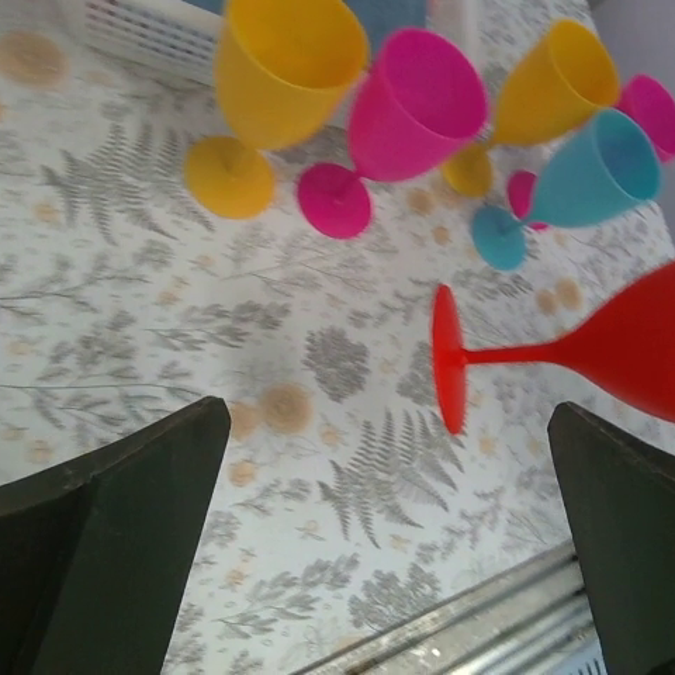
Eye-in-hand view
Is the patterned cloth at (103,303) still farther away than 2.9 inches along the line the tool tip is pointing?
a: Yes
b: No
a: Yes
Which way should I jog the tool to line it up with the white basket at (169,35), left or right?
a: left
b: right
a: left
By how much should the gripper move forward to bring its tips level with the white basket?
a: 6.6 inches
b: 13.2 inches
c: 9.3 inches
b: 13.2 inches
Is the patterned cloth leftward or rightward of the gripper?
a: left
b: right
a: left
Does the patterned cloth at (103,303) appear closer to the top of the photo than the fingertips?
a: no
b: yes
b: yes
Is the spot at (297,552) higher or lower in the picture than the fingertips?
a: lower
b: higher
a: lower
